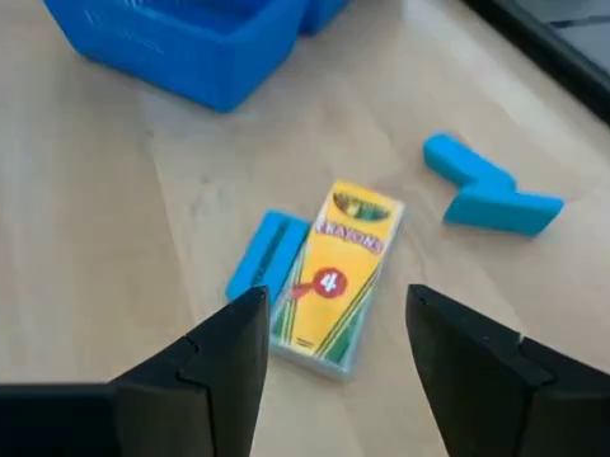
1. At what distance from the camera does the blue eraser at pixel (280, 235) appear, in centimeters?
19.3 cm.
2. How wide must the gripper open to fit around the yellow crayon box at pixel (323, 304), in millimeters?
36 mm.
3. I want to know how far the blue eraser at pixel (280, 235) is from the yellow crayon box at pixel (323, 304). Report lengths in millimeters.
41 mm.
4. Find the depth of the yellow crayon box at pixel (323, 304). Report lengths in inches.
6.7 in.
